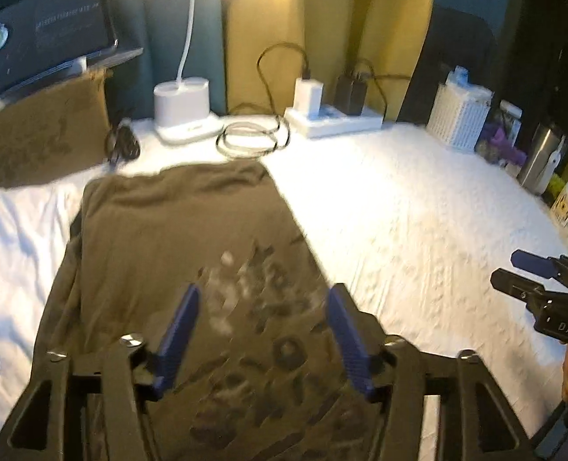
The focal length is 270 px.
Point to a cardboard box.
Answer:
(23, 145)

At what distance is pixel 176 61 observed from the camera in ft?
1.101

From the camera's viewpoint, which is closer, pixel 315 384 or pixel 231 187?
pixel 315 384

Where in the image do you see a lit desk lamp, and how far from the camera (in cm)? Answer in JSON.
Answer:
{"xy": [182, 105], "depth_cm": 35.9}

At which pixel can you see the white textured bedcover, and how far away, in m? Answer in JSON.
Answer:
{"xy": [397, 246], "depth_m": 0.276}

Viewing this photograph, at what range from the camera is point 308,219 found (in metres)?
0.288

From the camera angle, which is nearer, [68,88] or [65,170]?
[68,88]

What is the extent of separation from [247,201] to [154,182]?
10.4 cm

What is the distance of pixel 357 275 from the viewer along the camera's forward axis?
0.805ft

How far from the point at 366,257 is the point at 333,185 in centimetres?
11.3

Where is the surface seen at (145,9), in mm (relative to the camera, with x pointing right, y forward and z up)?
(-191, 250, 316)

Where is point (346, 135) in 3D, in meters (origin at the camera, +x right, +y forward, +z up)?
(0.110, 0.441, 0.164)

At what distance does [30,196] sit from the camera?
198 millimetres

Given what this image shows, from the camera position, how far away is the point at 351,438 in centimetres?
13.7

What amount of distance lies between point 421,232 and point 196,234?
0.820ft

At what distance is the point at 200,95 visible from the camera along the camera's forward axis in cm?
36.9

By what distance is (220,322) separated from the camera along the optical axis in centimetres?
17.0

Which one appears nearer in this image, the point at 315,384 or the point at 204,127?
the point at 315,384

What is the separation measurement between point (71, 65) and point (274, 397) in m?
0.405

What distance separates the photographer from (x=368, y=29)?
364mm
